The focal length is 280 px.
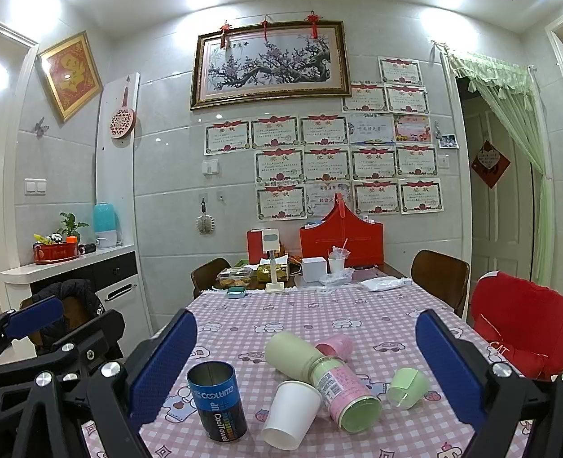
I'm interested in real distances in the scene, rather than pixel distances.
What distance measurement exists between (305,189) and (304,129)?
353 mm

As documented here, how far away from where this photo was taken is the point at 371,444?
10.91 inches

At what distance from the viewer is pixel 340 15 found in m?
1.43

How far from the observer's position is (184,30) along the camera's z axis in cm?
152.2

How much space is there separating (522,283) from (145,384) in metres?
0.88

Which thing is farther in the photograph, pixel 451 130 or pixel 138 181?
pixel 138 181

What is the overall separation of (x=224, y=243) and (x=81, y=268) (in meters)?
0.84

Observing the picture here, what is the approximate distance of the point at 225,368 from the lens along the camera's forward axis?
34.8 centimetres

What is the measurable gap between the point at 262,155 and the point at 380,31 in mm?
1171

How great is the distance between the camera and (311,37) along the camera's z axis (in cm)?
144.8

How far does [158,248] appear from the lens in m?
1.65

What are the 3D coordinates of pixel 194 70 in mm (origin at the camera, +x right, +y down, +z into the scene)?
(-581, -1020, 1527)

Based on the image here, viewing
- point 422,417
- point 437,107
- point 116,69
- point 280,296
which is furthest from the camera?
point 116,69

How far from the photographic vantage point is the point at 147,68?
5.143 ft

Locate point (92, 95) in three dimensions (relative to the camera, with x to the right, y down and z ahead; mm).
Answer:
(-1373, -949, 1473)

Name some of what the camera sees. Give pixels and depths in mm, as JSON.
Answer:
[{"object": "cup", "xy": [291, 414], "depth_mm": 306}, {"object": "pink-labelled bottle", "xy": [345, 389], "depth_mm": 333}, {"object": "red cushioned chair", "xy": [522, 335], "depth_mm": 503}, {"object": "red bag", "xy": [342, 238], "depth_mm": 1332}, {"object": "pale green bottle", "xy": [291, 355], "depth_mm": 459}, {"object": "green cap", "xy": [407, 387], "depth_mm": 327}]

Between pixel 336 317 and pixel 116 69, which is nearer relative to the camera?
pixel 336 317

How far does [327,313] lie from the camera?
784 millimetres
